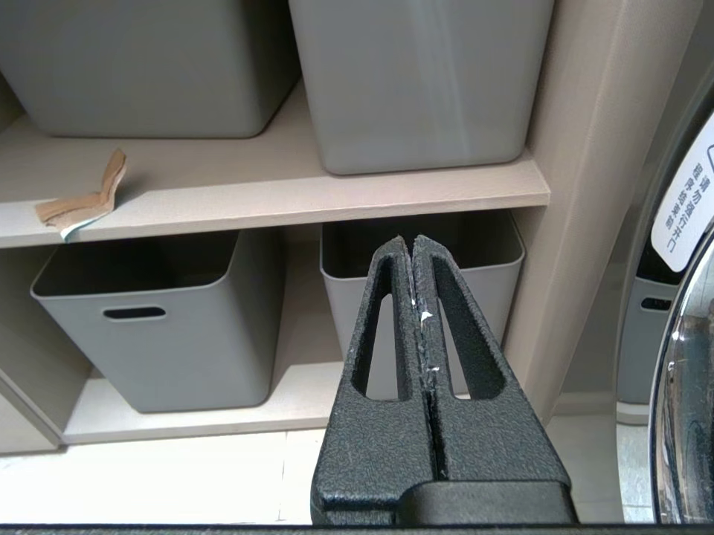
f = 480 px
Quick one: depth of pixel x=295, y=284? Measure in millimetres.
988
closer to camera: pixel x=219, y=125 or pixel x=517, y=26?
pixel x=517, y=26
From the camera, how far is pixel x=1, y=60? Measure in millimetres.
592
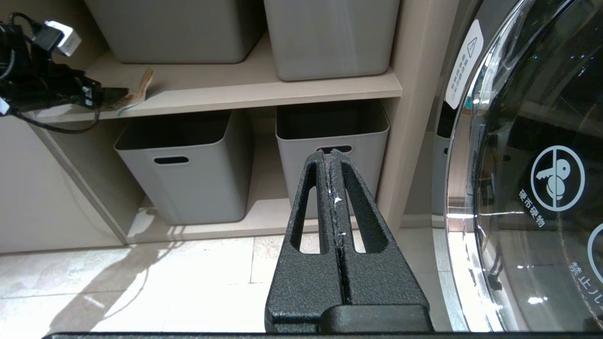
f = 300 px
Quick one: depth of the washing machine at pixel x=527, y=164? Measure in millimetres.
270
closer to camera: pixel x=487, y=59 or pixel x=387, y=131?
pixel x=487, y=59
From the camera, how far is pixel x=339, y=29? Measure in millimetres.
549
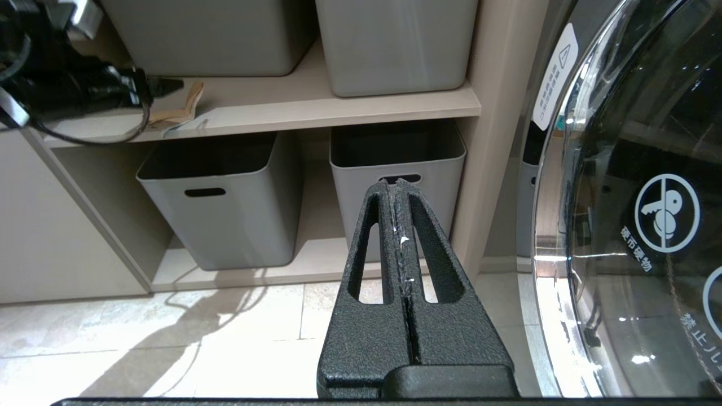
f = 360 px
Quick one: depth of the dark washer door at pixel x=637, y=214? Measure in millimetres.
263
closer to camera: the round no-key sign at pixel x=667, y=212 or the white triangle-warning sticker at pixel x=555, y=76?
round no-key sign
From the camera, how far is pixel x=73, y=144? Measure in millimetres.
576
